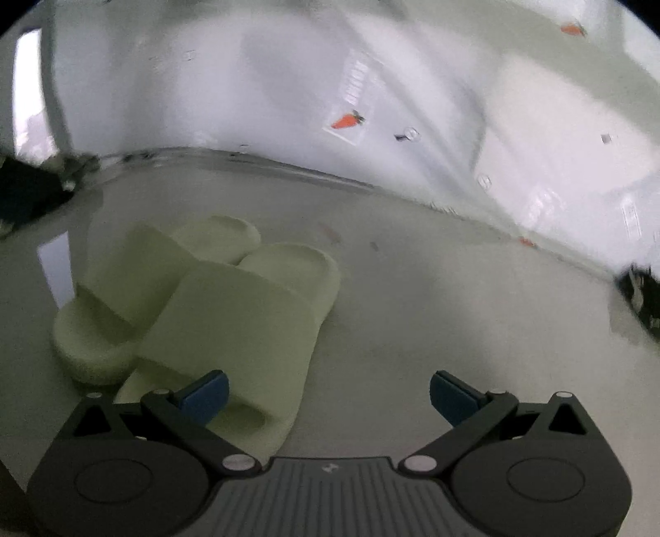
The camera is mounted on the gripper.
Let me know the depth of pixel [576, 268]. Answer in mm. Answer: 481
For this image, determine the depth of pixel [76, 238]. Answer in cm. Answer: 30.6
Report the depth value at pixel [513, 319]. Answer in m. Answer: 0.308
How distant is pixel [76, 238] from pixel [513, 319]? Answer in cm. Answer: 56.6
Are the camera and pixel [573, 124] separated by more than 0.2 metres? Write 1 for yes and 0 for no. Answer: 1
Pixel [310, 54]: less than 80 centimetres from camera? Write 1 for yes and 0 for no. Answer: 1
